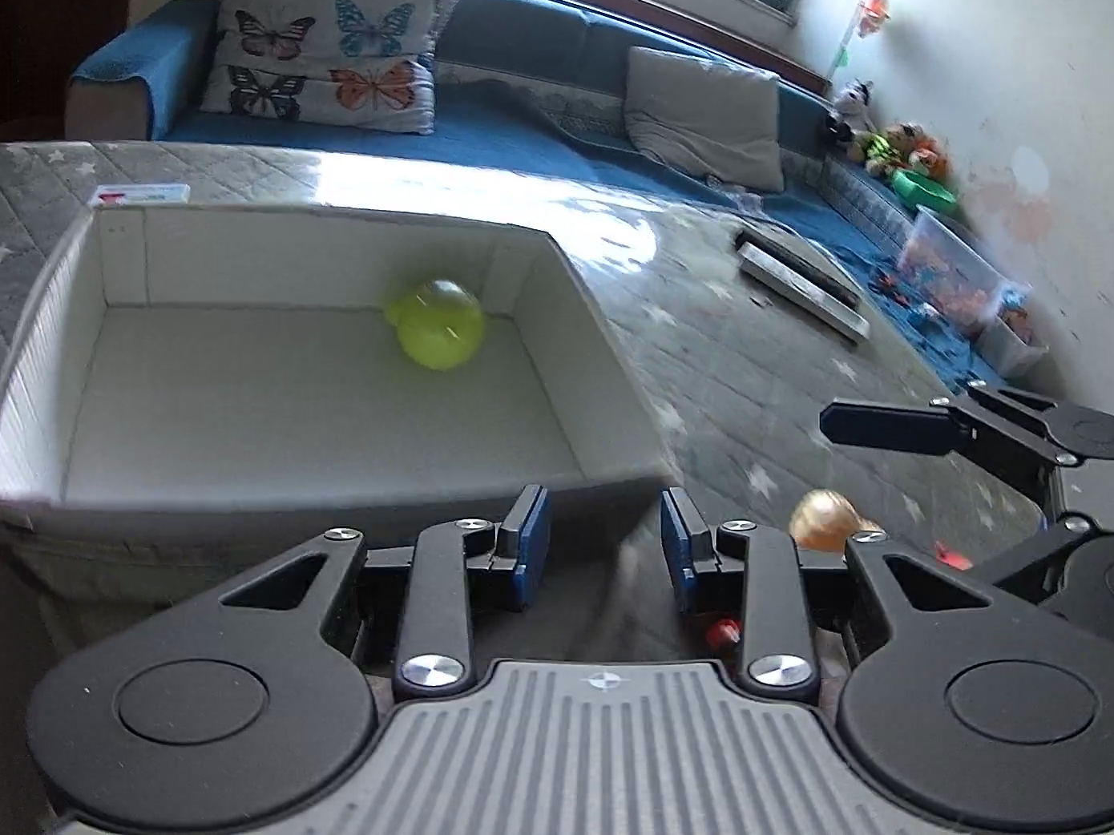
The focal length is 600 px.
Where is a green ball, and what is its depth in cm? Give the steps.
Pixel: (440, 319)
Edge pixels: (418, 286), (462, 363)
Size in pixels = sqrt((462 - 418)^2 + (363 - 286)^2) = 89 px
Physical size: about 4.8 cm
Depth = focal length * physical size / size in pixels = 600 * 4.8 / 89 = 32.4 cm
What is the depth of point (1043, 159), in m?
1.614
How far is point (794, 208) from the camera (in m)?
1.977
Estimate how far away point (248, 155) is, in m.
0.440
